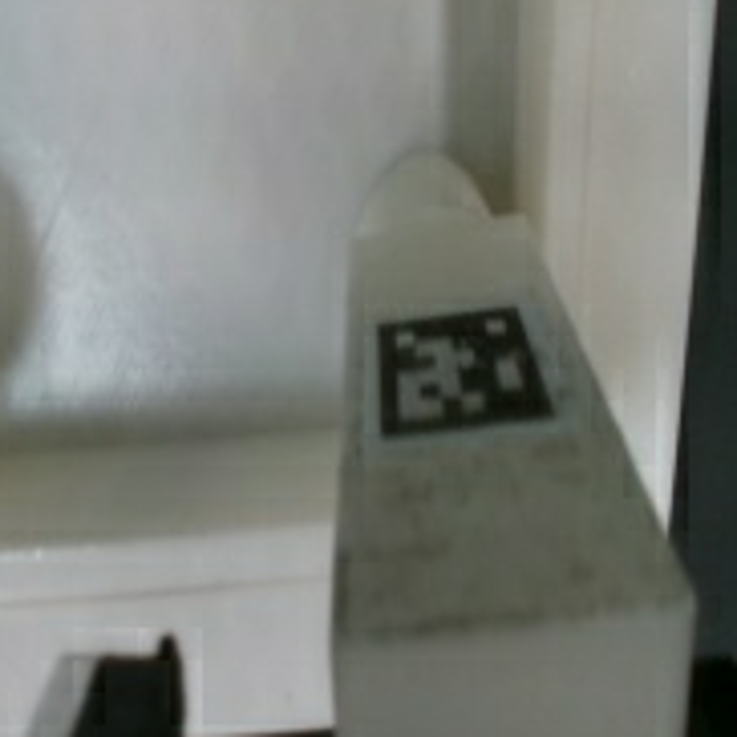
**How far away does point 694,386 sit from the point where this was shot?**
15.1 cm

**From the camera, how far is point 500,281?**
9.5 cm

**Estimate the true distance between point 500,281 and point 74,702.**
6.4 cm

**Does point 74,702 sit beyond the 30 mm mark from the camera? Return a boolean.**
True

